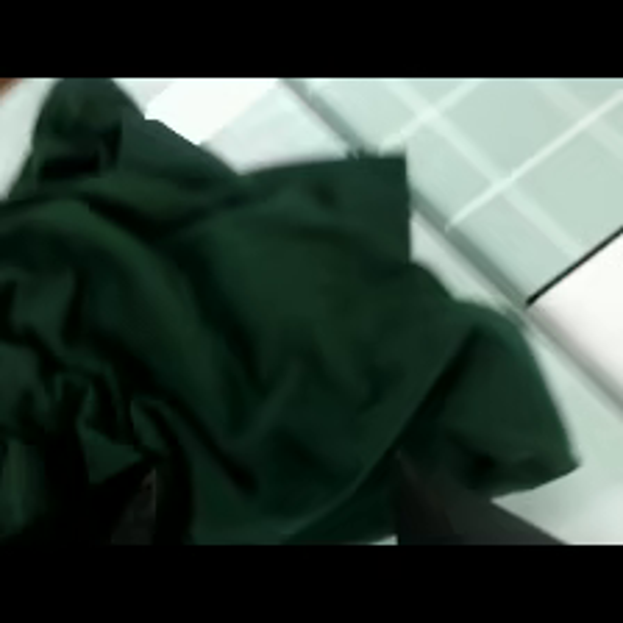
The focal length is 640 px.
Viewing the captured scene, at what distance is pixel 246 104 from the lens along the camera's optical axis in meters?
0.344

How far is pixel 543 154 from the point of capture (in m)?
0.314

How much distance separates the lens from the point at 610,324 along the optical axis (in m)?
0.294

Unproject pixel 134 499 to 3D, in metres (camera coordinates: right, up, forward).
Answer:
(-0.035, -0.039, 0.164)

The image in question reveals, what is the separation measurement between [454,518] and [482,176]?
219 mm

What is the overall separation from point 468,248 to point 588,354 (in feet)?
0.240

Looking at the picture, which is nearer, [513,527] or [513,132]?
[513,527]

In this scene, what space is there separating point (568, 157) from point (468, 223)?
0.058 m

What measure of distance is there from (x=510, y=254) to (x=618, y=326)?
5.8cm

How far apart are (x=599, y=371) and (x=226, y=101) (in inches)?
9.16

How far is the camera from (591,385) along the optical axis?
0.291 m

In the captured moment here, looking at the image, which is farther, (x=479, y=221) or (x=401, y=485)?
(x=479, y=221)

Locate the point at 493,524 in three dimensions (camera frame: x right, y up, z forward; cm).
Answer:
(5.0, -4.0, 14.2)

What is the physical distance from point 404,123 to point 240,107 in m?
0.088

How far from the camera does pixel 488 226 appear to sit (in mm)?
310

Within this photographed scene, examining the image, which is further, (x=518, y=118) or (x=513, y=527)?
(x=518, y=118)

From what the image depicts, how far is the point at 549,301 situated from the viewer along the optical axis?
30.0 centimetres

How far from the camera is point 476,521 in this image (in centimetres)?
14.4

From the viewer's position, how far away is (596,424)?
286 mm

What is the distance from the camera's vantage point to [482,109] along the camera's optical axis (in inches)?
12.75

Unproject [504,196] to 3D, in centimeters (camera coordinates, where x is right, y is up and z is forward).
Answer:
(11.5, 7.4, 31.2)
